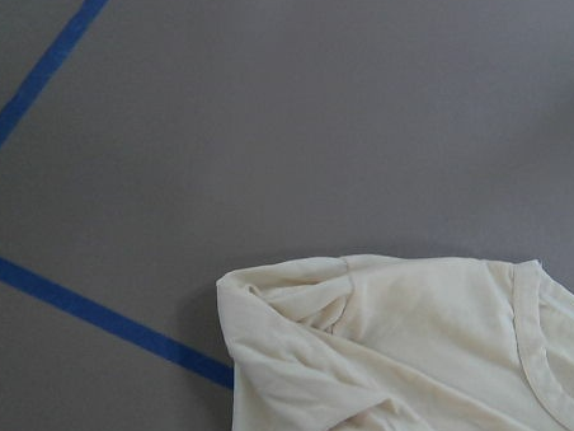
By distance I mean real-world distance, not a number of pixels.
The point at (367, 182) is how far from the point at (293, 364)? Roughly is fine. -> 12 cm.
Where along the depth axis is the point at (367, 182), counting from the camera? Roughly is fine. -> 36 cm.
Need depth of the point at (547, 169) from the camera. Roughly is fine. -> 40 cm.
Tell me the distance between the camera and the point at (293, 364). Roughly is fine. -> 30 cm.
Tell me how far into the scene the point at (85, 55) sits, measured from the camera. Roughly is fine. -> 34 cm.
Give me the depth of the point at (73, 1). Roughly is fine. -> 34 cm.
